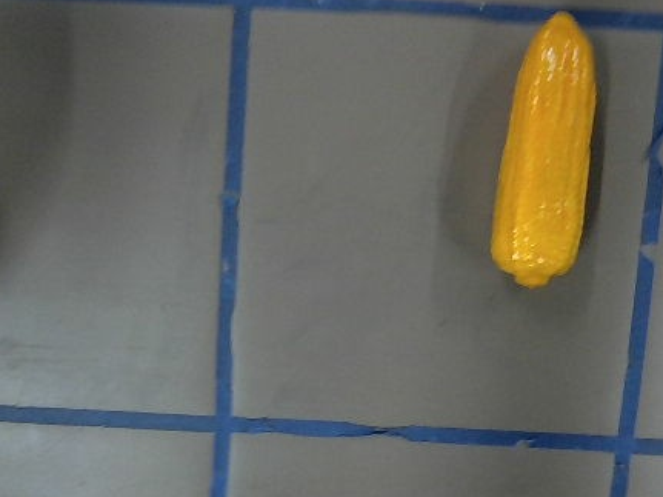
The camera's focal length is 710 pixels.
Find the distance between the spot at pixel [76, 99] and the camera. (Unit: centimeters) Just the number.

39.0

depth of the spot at pixel [426, 77]
(Unit: centimeters) Just the number.

39.3

How far into the scene is the spot at pixel [416, 362], counting from the camera? (Unit: centimeters) Just the number.

40.8

Tell me how far into the scene the spot at pixel [651, 420] sits, measured from the camera. (Unit: centimeters) Just the number.

41.4

